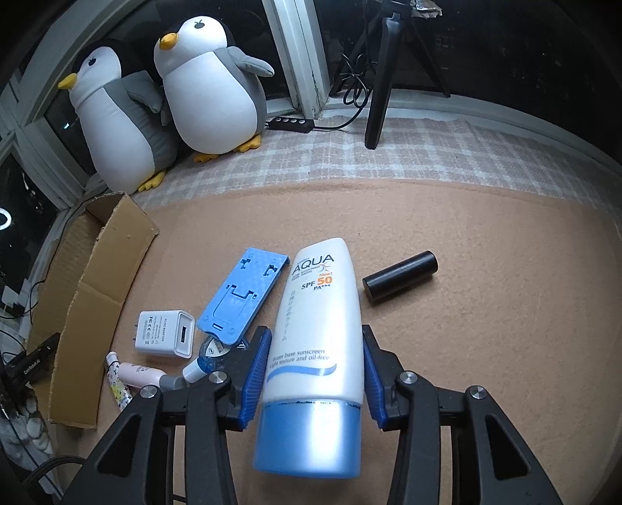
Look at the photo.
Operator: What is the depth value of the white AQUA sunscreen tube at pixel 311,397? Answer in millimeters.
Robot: Roughly 73 mm.
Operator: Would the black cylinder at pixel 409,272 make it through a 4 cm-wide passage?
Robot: Yes.
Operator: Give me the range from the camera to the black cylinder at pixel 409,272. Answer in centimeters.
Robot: The camera is 14.8 cm from the black cylinder at pixel 409,272.
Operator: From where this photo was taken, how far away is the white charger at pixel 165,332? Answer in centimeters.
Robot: Maybe 14.9 cm.
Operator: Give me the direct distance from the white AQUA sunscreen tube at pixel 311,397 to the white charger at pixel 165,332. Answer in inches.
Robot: It's about 5.2 in.
